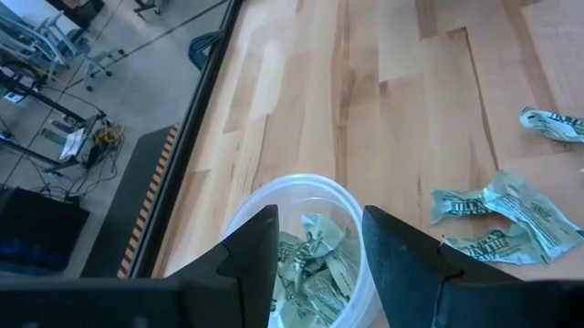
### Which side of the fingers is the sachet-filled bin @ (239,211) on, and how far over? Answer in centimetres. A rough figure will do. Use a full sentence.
The TCP must translate sideways to align with the sachet-filled bin @ (239,211), by 5 cm to the left.

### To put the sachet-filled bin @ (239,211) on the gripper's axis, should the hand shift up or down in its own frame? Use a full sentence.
In the gripper frame, pointing straight at the sachet-filled bin @ (239,211) requires the gripper to move down.

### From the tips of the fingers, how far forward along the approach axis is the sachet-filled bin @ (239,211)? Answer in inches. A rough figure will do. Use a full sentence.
The along-axis distance from the fingertips to the sachet-filled bin @ (239,211) works out to 3 in.

